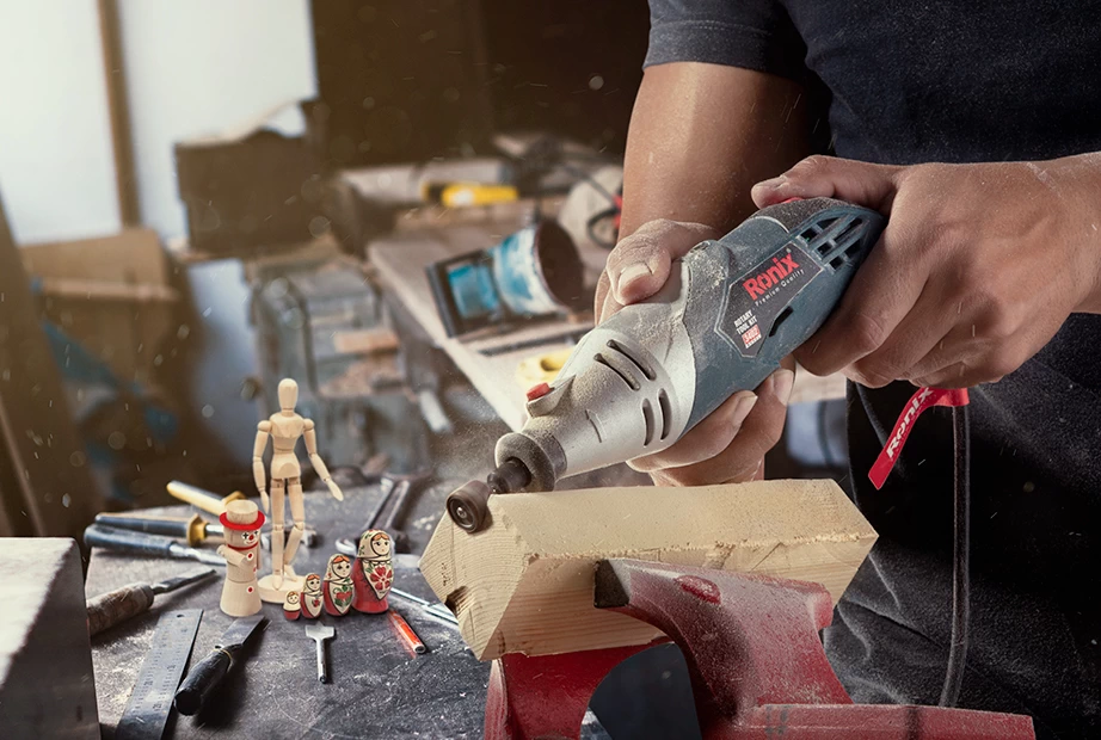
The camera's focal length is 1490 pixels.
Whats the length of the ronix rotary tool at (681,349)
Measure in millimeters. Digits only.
272

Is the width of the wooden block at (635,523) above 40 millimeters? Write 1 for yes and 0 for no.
1

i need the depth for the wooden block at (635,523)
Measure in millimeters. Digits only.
761

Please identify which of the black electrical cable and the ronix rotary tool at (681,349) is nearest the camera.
ronix rotary tool

